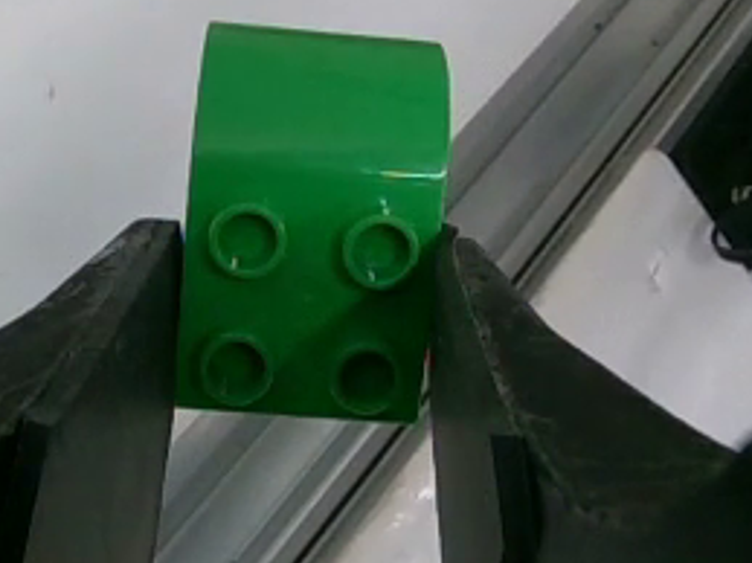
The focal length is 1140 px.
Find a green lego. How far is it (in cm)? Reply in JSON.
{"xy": [320, 129], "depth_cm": 14.0}
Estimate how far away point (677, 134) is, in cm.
50.1
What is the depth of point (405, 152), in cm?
14.0
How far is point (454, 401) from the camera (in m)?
0.10
